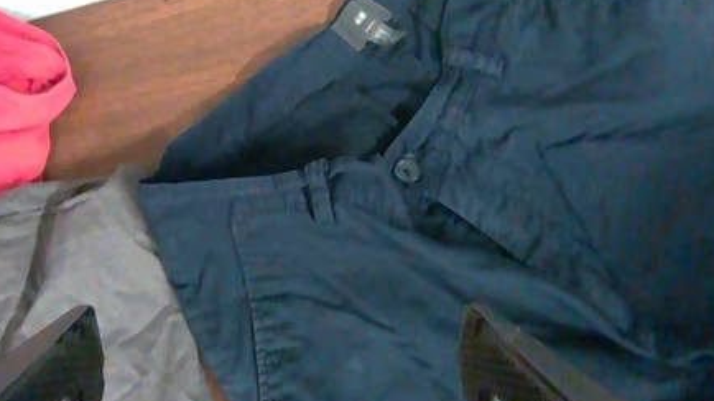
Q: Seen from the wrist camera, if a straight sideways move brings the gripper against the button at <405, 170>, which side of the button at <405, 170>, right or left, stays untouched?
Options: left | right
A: right
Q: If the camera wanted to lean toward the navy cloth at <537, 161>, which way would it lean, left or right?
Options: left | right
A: right
